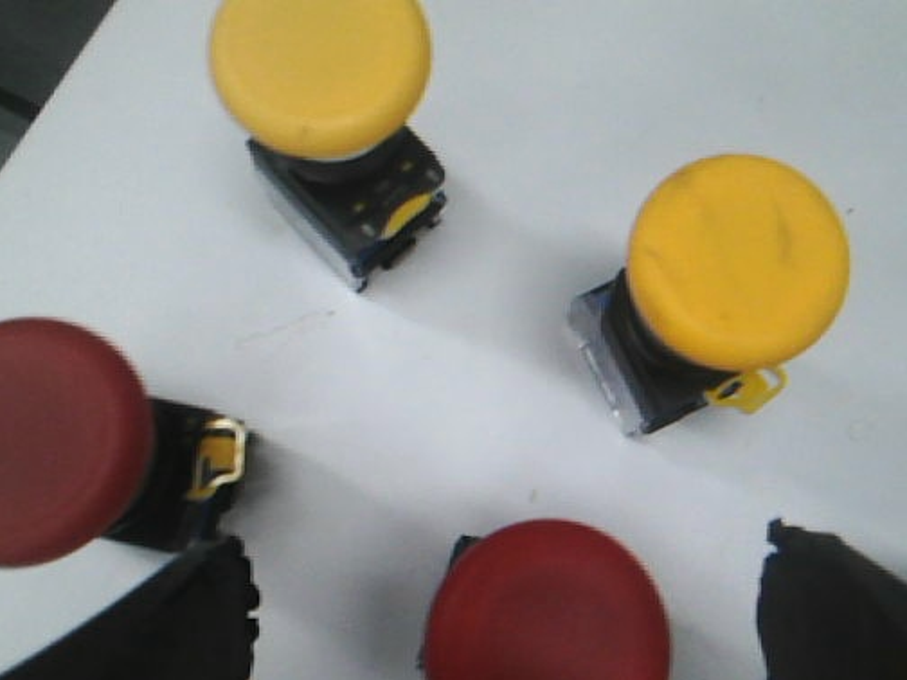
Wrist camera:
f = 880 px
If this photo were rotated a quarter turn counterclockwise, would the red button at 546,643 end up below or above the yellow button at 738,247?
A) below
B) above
A
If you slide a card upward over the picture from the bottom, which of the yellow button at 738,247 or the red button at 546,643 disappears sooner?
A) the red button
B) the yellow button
A
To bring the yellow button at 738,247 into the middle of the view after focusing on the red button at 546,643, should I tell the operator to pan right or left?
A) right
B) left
A
